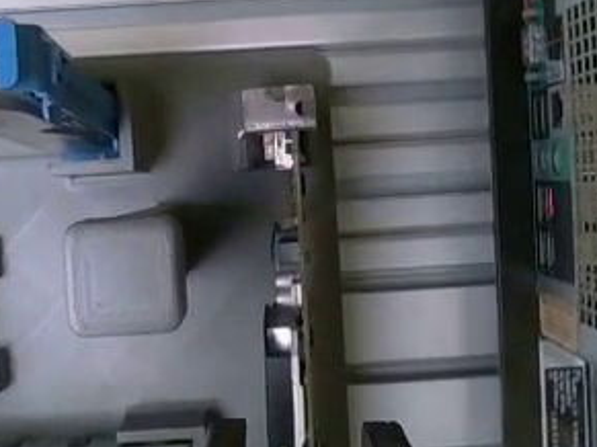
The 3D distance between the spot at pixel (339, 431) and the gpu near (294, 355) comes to 95 mm.
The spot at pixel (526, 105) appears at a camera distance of 326 mm.
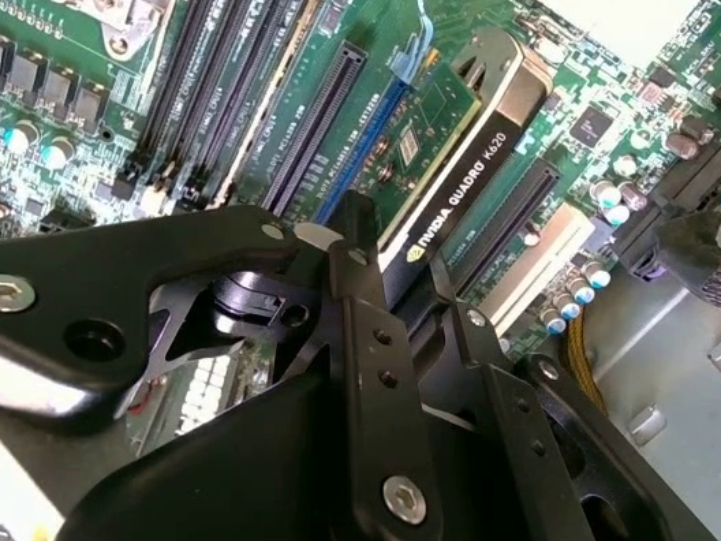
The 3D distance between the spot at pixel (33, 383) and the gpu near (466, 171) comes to 97 mm.
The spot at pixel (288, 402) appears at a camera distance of 79 mm.
